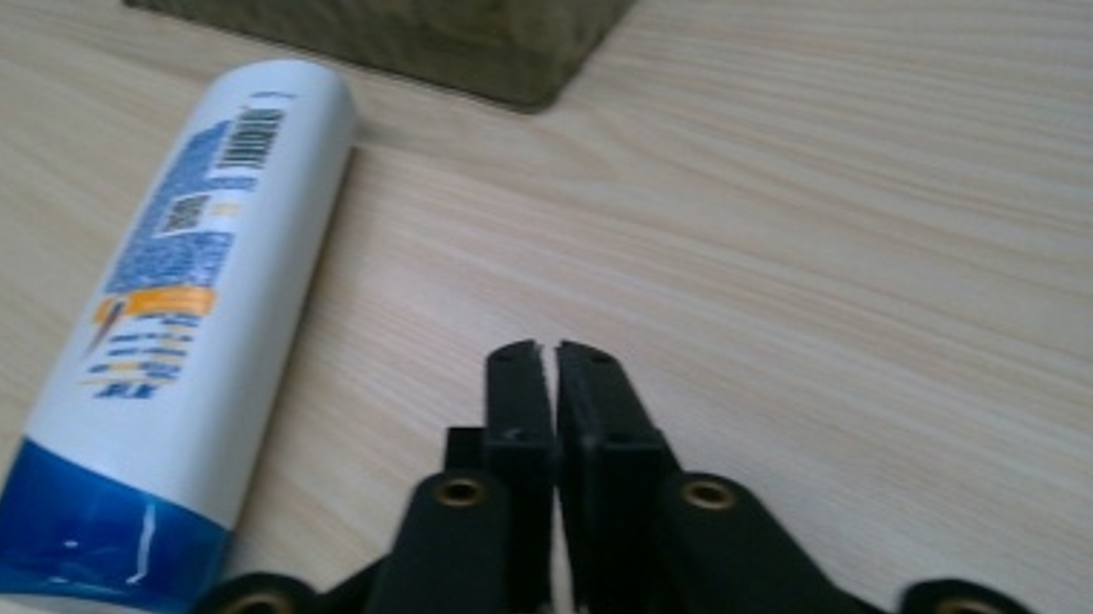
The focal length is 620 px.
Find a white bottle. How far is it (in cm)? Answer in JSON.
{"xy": [136, 457], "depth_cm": 13.2}
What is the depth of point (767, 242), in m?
0.175
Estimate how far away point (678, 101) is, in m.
0.213
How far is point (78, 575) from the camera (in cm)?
12.3
